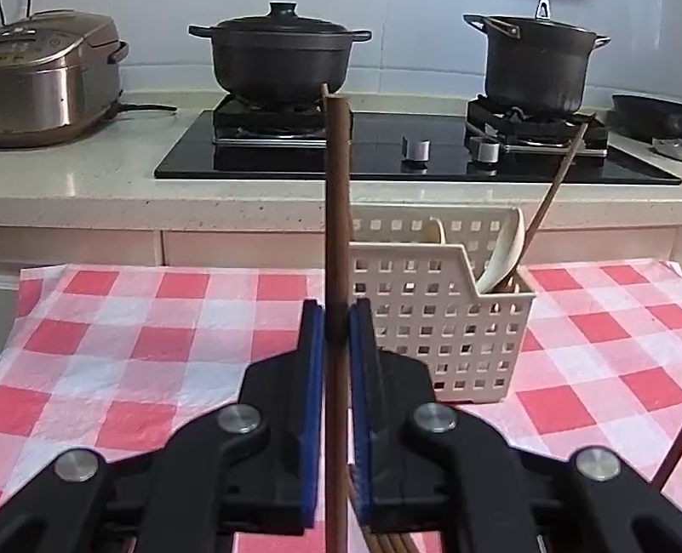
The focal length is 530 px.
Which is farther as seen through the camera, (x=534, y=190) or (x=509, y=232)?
(x=534, y=190)

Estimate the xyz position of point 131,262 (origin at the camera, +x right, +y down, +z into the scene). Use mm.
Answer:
(-257, -11, 613)

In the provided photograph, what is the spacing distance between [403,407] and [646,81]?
1453mm

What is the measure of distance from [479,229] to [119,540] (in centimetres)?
40.4

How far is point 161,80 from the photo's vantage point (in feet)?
3.458

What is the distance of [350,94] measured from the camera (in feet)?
3.633

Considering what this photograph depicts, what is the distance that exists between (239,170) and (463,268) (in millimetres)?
394

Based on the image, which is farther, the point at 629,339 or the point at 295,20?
the point at 295,20

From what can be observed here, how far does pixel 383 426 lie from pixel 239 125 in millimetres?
743

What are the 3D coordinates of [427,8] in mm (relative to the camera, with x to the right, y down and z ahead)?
(196, -585, 1043)

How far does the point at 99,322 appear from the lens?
504 mm

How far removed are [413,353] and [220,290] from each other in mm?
271

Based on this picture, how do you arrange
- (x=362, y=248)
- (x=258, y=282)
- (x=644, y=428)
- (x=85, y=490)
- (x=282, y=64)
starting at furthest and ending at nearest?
(x=282, y=64), (x=258, y=282), (x=644, y=428), (x=362, y=248), (x=85, y=490)

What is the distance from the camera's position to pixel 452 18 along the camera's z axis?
105.8cm

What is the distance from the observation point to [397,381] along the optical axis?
0.093 meters

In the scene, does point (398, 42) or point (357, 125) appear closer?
point (357, 125)

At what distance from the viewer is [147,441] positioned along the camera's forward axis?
367mm

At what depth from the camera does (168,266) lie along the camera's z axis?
0.621m

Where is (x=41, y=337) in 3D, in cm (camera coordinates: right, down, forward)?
(-29.7, 7.2, 46.5)

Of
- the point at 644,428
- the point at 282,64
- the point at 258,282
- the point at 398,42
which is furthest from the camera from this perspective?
the point at 398,42

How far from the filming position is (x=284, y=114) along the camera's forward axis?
0.770m

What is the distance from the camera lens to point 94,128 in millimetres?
867

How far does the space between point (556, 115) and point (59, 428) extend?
2.785ft
